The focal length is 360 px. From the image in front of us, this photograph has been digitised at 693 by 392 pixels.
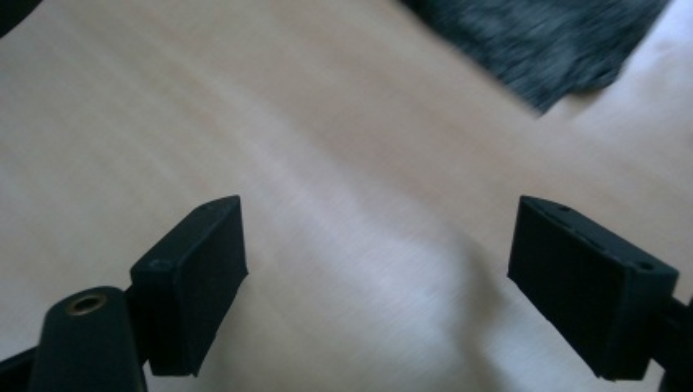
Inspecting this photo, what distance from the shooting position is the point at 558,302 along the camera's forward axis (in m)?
0.076

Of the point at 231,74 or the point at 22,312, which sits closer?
the point at 22,312

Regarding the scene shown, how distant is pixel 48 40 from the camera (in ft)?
0.491

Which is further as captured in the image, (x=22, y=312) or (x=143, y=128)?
(x=143, y=128)

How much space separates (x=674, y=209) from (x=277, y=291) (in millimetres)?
139

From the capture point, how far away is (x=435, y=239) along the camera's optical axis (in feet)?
0.384

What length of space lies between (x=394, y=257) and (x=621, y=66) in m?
0.131

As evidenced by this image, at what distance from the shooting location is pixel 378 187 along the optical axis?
0.408 feet

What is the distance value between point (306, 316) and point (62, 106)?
12.3 centimetres

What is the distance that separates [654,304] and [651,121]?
0.371 ft

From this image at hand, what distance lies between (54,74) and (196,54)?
0.056 meters

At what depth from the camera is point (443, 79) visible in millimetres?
145

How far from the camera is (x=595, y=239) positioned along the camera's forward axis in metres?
0.070

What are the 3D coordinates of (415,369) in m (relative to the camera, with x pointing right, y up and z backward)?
(0.020, -0.050, -0.101)

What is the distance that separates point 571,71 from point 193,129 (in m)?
0.154

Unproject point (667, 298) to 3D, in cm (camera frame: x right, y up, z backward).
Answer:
(5.5, -1.8, -6.1)

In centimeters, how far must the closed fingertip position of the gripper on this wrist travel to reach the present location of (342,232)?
1.3

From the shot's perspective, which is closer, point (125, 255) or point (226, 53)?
point (125, 255)

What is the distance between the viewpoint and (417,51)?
0.496 feet

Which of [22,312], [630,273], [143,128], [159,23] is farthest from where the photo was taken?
[159,23]

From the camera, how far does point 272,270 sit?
0.112 m

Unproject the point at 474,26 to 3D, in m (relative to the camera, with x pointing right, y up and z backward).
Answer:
(0.057, 0.075, -0.156)

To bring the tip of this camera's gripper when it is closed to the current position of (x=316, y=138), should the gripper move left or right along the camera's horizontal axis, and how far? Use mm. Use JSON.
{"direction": "left", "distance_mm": 20}

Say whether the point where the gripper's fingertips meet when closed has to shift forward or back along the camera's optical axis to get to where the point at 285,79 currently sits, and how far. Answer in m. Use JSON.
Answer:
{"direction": "forward", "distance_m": 0.031}

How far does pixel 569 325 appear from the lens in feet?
0.239

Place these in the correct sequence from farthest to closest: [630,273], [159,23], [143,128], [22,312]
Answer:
[159,23] > [143,128] > [22,312] > [630,273]

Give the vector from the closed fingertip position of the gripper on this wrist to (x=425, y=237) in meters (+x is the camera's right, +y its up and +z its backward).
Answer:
(0.018, -0.007, -0.005)
